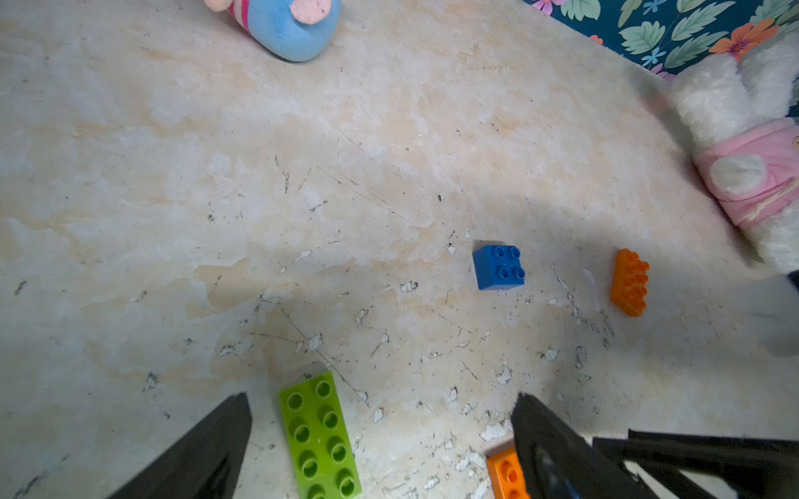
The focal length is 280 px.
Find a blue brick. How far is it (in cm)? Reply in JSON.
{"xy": [497, 265], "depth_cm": 22.5}
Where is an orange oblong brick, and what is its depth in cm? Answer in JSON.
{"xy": [628, 292], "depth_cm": 28.0}
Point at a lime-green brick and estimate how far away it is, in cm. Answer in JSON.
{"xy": [323, 458], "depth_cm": 15.4}
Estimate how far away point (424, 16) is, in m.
0.330
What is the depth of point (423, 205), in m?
0.243
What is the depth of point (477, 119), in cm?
30.4
